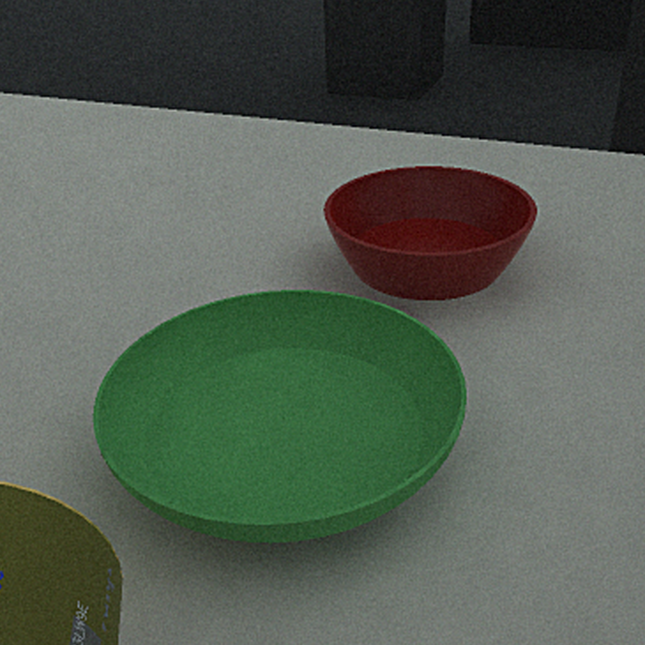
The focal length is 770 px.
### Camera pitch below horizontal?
roughly 33°

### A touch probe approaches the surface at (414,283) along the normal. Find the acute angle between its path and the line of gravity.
roughly 64°

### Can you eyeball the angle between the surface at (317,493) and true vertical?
roughly 90°

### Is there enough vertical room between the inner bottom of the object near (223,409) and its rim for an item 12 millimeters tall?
yes

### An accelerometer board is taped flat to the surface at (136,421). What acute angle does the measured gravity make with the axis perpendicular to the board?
roughly 43°

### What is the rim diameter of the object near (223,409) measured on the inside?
roughly 130 millimeters

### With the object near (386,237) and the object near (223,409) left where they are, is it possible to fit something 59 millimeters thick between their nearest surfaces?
no

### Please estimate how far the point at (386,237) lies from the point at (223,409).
roughly 154 millimeters

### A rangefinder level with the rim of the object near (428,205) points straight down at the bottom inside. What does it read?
roughly 25 millimeters

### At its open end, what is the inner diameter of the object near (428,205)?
roughly 98 millimeters

